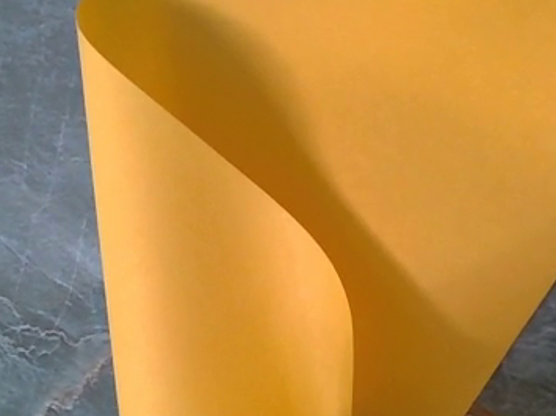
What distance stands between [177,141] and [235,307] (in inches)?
1.17

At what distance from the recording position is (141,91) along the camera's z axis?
109 millimetres

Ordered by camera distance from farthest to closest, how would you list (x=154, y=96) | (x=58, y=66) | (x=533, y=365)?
(x=58, y=66)
(x=154, y=96)
(x=533, y=365)

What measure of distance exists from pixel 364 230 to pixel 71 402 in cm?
7.3

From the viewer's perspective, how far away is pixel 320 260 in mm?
96

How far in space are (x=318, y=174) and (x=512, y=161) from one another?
0.030 meters

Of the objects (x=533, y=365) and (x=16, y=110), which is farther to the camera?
(x=16, y=110)

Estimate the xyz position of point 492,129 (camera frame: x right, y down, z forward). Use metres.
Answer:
(0.031, -0.012, 0.087)

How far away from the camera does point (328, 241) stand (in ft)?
0.319

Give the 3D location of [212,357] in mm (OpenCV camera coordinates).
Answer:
(-11, 25, 103)

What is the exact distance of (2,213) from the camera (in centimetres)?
14.1

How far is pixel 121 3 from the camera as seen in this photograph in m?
0.116

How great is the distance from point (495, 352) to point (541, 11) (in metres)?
0.050

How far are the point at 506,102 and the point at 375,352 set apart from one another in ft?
0.139

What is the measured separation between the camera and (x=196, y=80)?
109 millimetres

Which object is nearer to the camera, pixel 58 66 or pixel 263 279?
pixel 263 279

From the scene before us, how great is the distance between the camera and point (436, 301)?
89 millimetres

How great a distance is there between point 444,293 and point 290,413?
1.25 inches

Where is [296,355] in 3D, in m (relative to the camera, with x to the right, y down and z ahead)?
(0.003, 0.024, 0.097)

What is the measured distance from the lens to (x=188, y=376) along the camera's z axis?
0.104 meters

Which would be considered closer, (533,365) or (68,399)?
(533,365)

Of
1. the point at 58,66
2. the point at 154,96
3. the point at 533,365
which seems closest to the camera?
the point at 533,365

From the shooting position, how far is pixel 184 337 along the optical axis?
0.105 m
